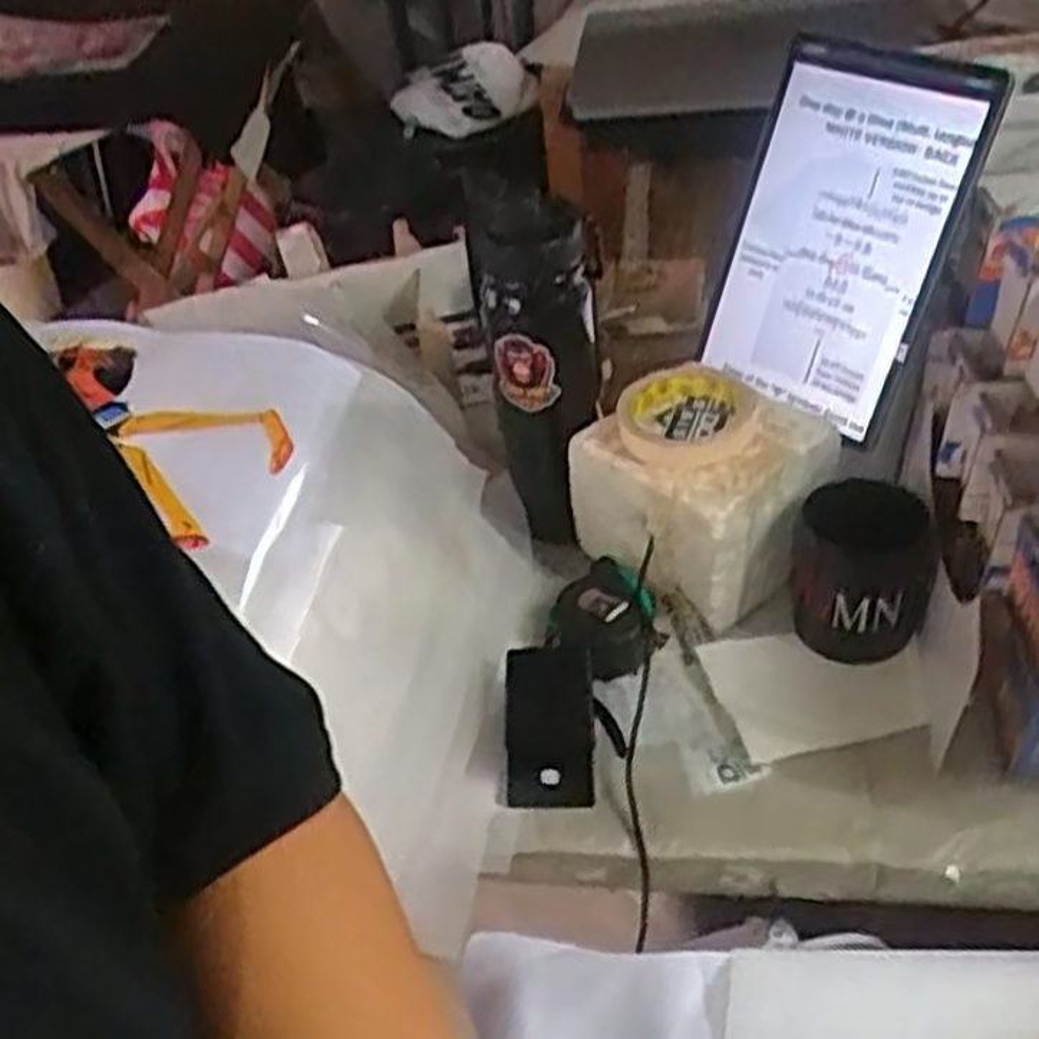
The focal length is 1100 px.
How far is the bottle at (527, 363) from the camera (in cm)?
78.2
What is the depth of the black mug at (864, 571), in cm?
72.3
